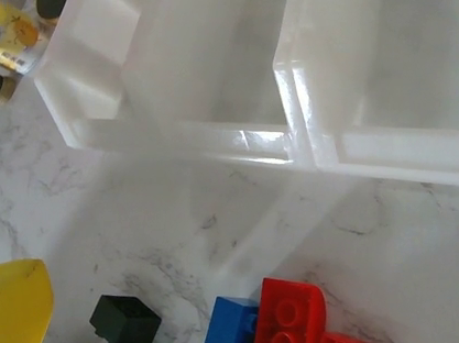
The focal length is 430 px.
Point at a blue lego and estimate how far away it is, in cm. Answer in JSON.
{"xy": [229, 342], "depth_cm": 22.7}
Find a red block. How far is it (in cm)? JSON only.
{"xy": [292, 307], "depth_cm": 22.8}
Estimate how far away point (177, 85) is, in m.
0.305
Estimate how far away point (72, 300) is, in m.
0.347
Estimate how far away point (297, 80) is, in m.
0.214
